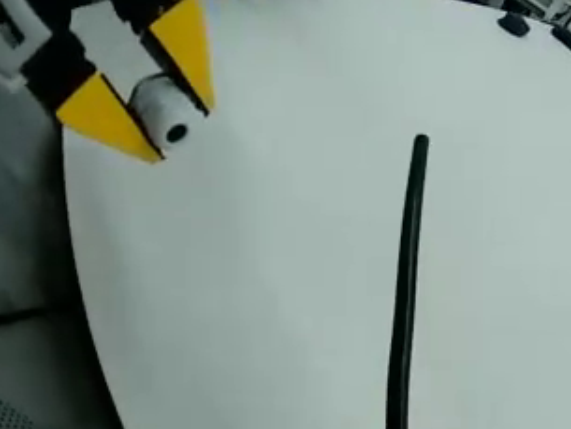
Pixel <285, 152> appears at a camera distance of 31.5 cm.
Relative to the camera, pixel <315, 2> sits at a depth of 51.6 cm.
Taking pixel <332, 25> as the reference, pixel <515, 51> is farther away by 11.9 cm.
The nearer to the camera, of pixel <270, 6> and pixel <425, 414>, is pixel <425, 414>.
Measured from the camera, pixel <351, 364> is 21.7 cm away.
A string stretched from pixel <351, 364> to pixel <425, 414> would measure 5.5 cm.
